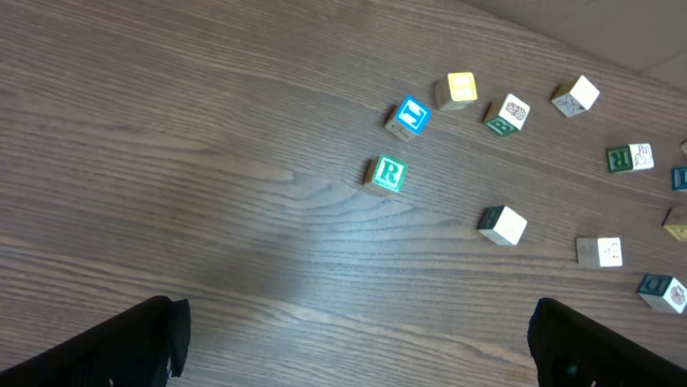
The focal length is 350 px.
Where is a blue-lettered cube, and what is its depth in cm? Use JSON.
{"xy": [411, 116], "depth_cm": 34.5}
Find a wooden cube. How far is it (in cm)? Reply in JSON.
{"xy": [578, 92], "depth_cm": 39.5}
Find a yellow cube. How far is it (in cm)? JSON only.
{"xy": [456, 87], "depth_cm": 36.0}
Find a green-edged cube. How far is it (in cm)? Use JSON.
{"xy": [388, 170], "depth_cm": 33.4}
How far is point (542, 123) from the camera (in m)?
0.416
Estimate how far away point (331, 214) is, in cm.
34.9
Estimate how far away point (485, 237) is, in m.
0.382
